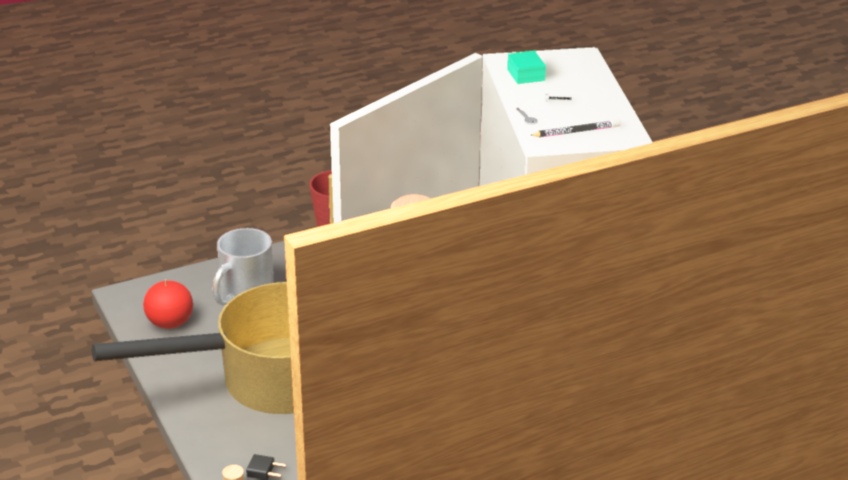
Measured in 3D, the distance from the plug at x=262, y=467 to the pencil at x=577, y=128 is sixty centimetres.
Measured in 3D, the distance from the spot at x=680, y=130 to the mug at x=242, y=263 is two hundred twenty-six centimetres.
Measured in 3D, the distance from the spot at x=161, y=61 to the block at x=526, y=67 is two hundred sixty centimetres.
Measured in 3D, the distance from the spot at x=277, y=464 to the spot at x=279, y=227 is one hundred eighty-five centimetres.
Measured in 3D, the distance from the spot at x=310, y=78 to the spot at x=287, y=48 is twenty-two centimetres.
